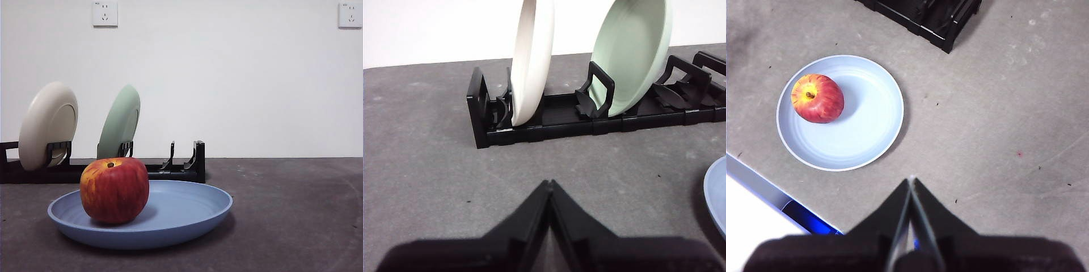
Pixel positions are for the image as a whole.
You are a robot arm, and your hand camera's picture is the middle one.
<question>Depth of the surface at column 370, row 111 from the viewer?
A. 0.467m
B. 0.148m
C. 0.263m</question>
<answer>A</answer>
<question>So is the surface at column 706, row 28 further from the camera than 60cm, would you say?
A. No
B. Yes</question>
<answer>B</answer>
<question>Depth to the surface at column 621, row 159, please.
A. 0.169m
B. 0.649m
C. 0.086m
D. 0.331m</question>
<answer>D</answer>
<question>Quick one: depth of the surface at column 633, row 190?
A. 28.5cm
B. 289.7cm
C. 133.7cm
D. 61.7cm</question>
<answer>A</answer>
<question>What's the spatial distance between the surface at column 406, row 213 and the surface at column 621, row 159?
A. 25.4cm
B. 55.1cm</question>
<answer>A</answer>
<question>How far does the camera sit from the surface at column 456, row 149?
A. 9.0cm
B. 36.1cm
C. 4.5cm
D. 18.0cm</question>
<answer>B</answer>
